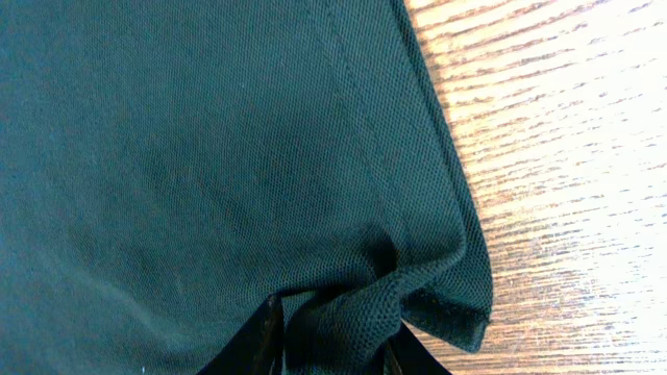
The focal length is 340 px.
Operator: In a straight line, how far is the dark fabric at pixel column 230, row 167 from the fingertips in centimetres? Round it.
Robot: 5 cm
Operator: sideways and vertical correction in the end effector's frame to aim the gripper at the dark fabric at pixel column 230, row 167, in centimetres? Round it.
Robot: left: 3 cm / up: 3 cm
